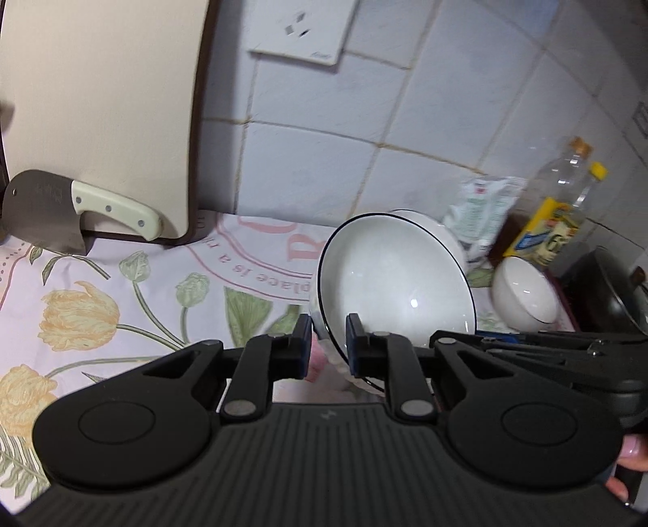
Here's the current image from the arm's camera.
Query: Find the distance between the point at (x=287, y=193) and the point at (x=437, y=120).
1) 20.0 cm
2) 34.8 cm
Result: 1
Query: Which has the lower depth value, the point at (x=402, y=186) or the point at (x=533, y=262)?
1) the point at (x=402, y=186)
2) the point at (x=533, y=262)
Result: 1
Query: Estimate how far from the lens the point at (x=437, y=120) is.
1) 4.5 cm
2) 31.0 cm
3) 8.6 cm
4) 16.3 cm
Result: 2
Query: which is nearer, the point at (x=287, y=193) or the point at (x=324, y=122)
1) the point at (x=287, y=193)
2) the point at (x=324, y=122)
Result: 2
